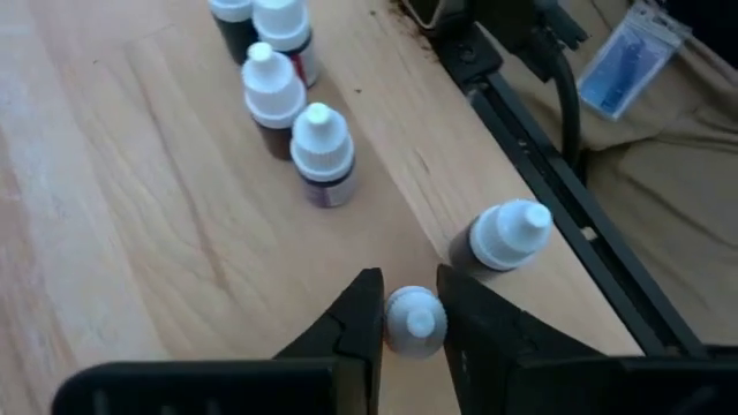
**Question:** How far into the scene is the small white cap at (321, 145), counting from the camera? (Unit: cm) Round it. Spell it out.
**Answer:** ten centimetres

